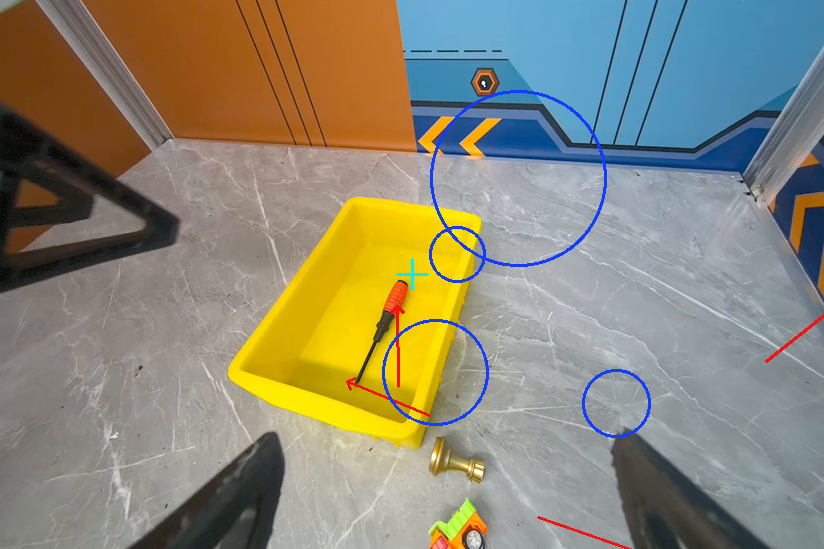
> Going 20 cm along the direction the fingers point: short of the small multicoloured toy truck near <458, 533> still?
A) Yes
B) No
B
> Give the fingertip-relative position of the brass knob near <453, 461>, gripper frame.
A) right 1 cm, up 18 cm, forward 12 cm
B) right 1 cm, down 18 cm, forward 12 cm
B
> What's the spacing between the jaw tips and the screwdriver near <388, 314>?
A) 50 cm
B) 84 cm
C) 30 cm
C
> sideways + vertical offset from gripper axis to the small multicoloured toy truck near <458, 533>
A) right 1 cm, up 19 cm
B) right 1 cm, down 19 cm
B
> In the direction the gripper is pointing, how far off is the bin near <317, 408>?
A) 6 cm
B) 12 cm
B
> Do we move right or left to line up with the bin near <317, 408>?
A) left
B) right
A
